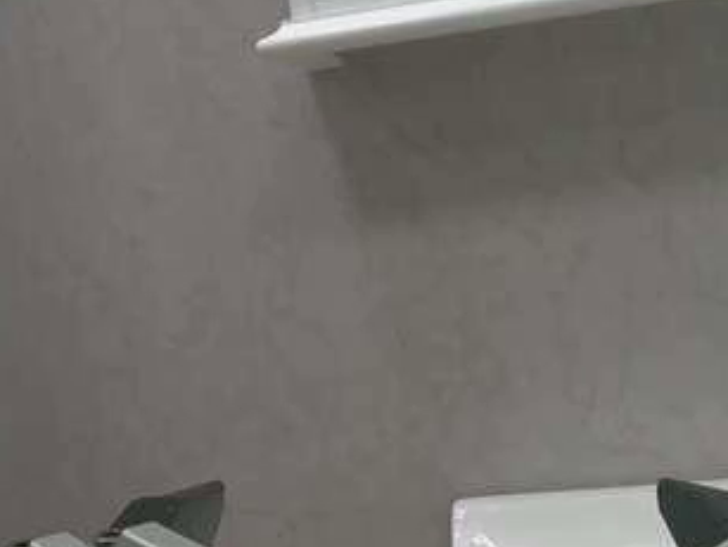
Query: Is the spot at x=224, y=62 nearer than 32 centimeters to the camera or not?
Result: nope
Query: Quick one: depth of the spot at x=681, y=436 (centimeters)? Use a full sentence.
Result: The spot at x=681, y=436 is at a depth of 73.0 centimeters.
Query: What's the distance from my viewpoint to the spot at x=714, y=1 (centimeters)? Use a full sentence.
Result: From the lens, the spot at x=714, y=1 is about 68.2 centimeters away.
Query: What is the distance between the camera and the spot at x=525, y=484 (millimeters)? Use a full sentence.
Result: The camera is separated from the spot at x=525, y=484 by 760 millimeters.
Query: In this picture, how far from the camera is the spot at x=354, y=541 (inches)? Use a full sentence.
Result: The distance from the camera to the spot at x=354, y=541 is 31.4 inches.
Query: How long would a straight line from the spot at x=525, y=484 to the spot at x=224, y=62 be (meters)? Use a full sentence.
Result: Going straight from the spot at x=525, y=484 to the spot at x=224, y=62 covers 0.424 meters.
